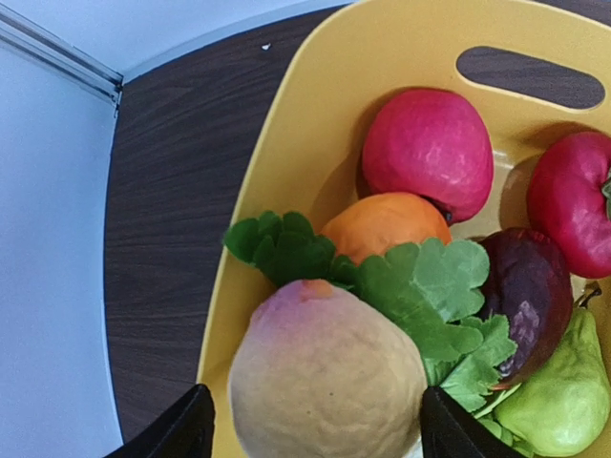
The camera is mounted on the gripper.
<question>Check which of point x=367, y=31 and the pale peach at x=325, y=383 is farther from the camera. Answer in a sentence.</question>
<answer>That's point x=367, y=31.</answer>
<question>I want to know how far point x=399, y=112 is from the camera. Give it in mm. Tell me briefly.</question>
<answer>About 146 millimeters.</answer>
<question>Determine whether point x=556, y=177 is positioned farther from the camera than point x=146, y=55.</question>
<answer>no</answer>
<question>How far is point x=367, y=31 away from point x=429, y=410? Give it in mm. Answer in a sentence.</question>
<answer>I'd say 145 millimeters.</answer>
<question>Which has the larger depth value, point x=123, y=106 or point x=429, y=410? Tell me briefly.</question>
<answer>Point x=123, y=106, I'd say.</answer>
